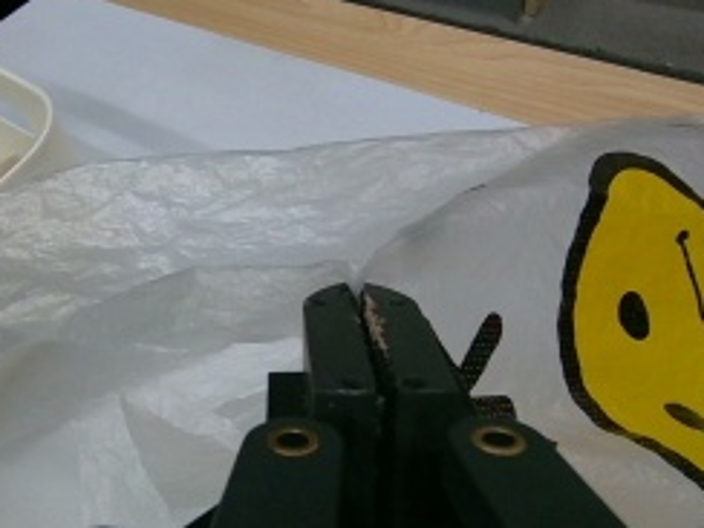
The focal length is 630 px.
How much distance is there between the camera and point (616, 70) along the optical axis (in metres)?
0.41

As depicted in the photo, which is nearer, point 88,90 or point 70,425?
point 70,425

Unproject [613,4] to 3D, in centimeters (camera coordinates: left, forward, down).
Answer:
(-56.9, 144.5, -57.0)

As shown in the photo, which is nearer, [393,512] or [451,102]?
[393,512]

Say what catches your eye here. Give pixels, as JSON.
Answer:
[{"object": "bag", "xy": [116, 238]}]

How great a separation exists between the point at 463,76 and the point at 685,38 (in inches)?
45.30

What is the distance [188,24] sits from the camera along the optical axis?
49.4 centimetres

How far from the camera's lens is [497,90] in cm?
40.5

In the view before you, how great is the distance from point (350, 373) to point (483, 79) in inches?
14.49

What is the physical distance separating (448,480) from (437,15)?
1.53 metres

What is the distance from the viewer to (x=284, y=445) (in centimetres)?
6.9

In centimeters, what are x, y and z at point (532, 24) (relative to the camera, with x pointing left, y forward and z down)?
(-39.3, 143.3, -52.7)

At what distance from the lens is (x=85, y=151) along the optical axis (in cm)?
38.4

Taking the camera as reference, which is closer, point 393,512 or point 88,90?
point 393,512

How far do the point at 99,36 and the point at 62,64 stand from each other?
0.127 feet

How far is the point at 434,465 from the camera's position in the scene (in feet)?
0.24

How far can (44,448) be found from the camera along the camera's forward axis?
26.0 centimetres

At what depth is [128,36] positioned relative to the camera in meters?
0.46
